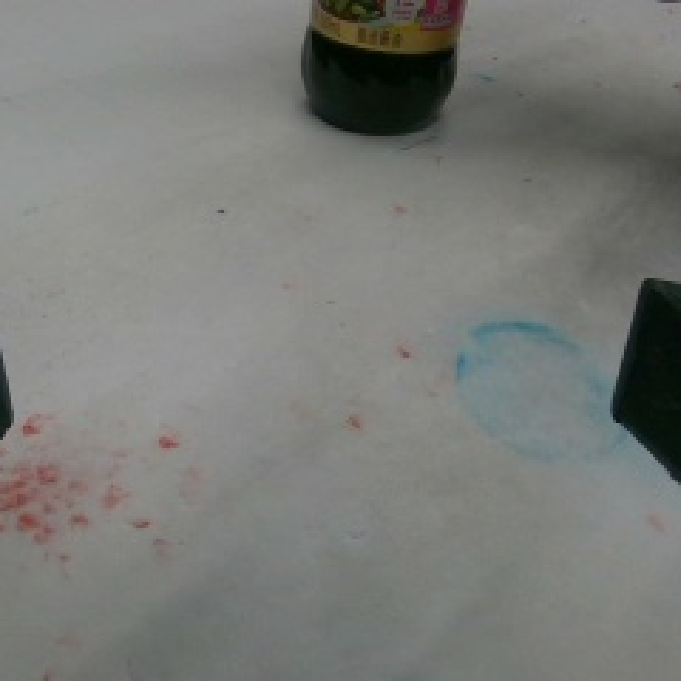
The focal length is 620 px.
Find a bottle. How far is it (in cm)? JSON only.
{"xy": [378, 49], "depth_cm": 23.1}
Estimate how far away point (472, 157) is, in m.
0.25
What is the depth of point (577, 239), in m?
0.22
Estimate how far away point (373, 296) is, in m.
0.19
